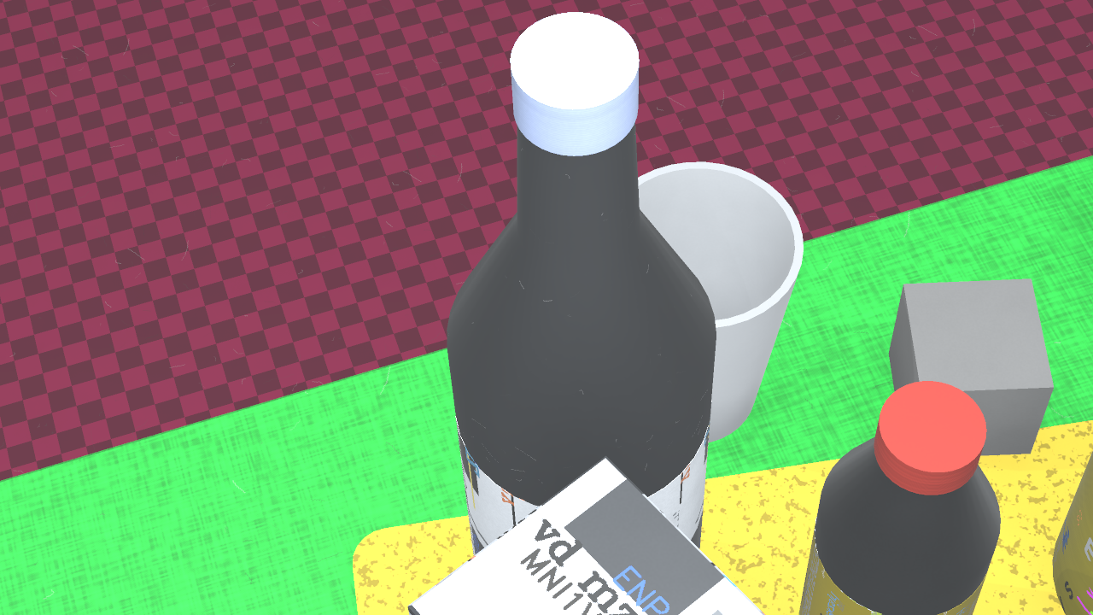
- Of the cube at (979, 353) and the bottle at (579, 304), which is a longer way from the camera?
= cube
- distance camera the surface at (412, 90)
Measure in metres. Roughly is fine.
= 2.0
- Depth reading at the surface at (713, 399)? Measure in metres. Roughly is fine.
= 0.7
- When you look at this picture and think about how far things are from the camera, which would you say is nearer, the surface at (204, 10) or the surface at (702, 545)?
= surface at (702, 545)
